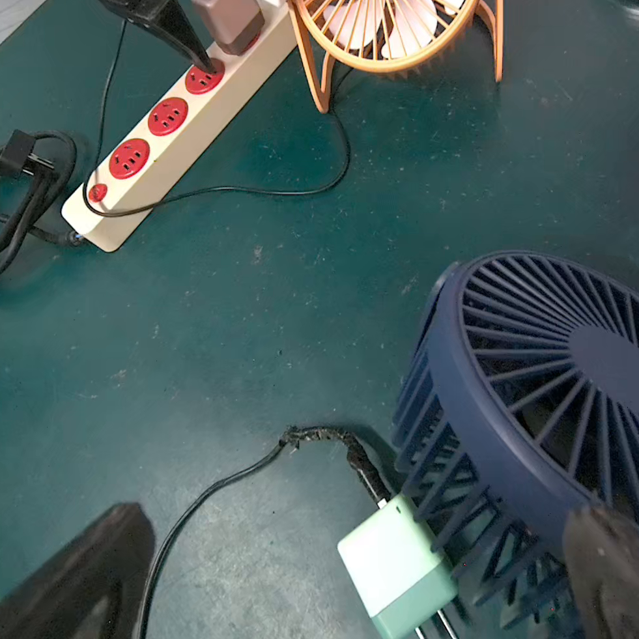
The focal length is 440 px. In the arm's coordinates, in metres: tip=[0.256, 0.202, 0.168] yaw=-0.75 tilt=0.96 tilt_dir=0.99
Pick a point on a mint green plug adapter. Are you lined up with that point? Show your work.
Mint green plug adapter: at (402, 574)
Where the gripper would land, going straight down: (414, 528)
Offset right in the image ≈ -0.007 m
Offset up in the image ≈ -0.017 m
Image right, in the arm's axes = (cos(yaw), sin(yaw)) = (cos(-0.75), sin(-0.75)) = (0.732, -0.682)
Image up, in the arm's axes = (-sin(yaw), cos(yaw)) = (0.682, 0.732)
Move = offset right × image right + offset up × image up = -0.007 × (0.732, -0.682) + (-0.017) × (0.682, 0.732) = (-0.017, -0.008) m
Goal = tip + move = (0.256, 0.202) + (-0.017, -0.008) = (0.239, 0.194) m
Distance to move = √((-0.017)² + (-0.008)²) = 0.019 m
Lined up (within 0.02 m)? 0.019 < 0.02, so yes
